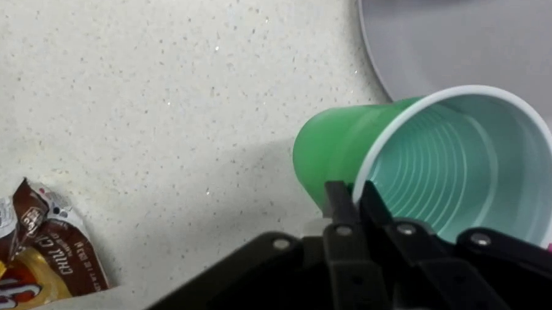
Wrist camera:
Query: The crumpled snack wrapper at (26, 260): less than 50 cm from camera?
Result: yes
Query: i need the depth for the surface at (241, 82)
Result: about 34.2 cm
Query: What distance is the surface at (536, 259) from the camera at?
Result: about 11.4 cm
Query: The surface at (316, 38) or the surface at (527, 118), which one's closer?
Result: the surface at (527, 118)
